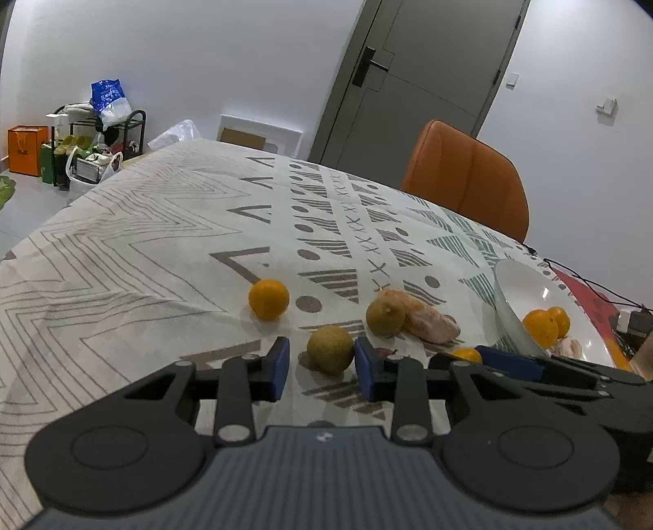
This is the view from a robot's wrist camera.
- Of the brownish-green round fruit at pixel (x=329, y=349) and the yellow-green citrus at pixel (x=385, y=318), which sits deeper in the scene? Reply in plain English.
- Given the brownish-green round fruit at pixel (x=329, y=349) and the yellow-green citrus at pixel (x=385, y=318), the farther one from the lens is the yellow-green citrus.
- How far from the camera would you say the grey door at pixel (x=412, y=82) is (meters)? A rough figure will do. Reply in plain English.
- Relative to the camera, the grey door at pixel (x=412, y=82) sits at a depth of 1.36 m.
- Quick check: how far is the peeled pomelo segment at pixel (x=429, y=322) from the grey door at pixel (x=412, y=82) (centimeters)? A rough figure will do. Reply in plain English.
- The estimated distance from the grey door at pixel (x=412, y=82) to the peeled pomelo segment at pixel (x=429, y=322) is 162 cm.
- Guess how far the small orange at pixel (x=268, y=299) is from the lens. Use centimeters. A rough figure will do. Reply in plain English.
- From the viewpoint of this photo, the small orange at pixel (x=268, y=299) is 18 cm away.
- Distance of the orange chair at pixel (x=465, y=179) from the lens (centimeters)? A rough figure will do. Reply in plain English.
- The distance between the lens and the orange chair at pixel (x=465, y=179) is 77 cm.
